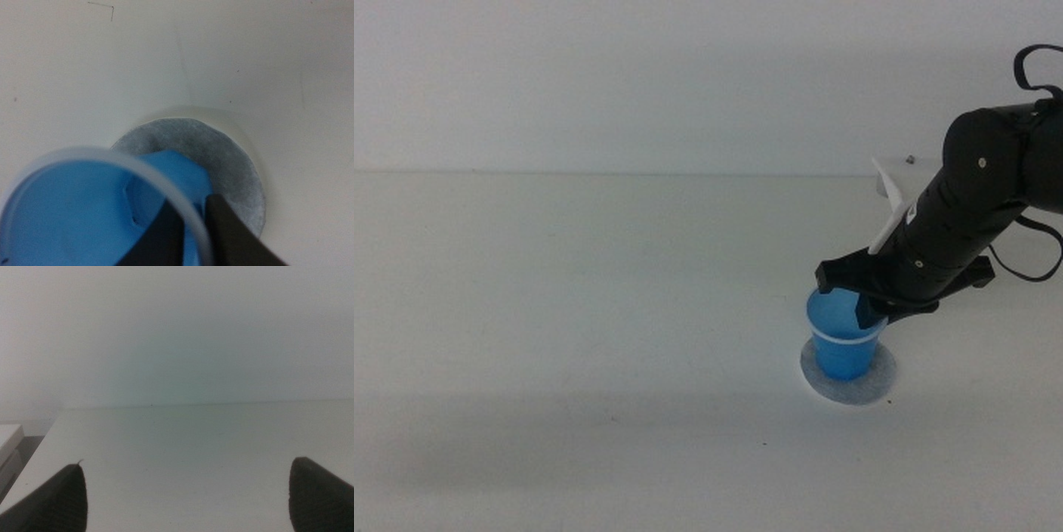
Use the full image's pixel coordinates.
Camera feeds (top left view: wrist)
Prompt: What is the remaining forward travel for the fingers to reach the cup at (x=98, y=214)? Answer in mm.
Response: 35mm

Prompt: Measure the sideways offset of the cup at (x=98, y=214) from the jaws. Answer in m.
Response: left 0.043m

